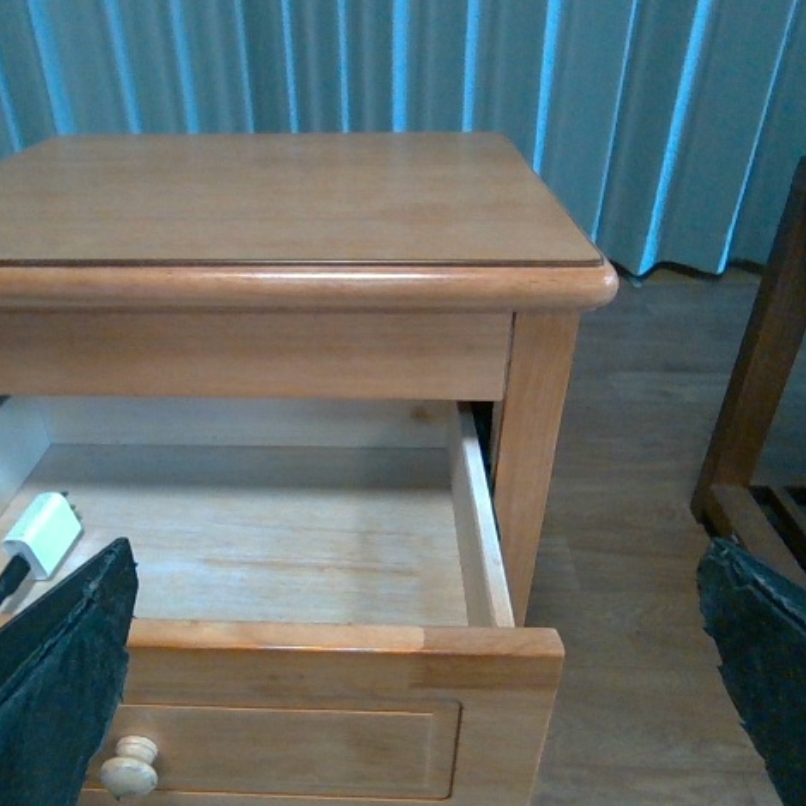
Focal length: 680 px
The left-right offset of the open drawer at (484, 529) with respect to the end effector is 6.6 cm right.
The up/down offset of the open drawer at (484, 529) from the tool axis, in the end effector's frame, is 18.2 cm down.
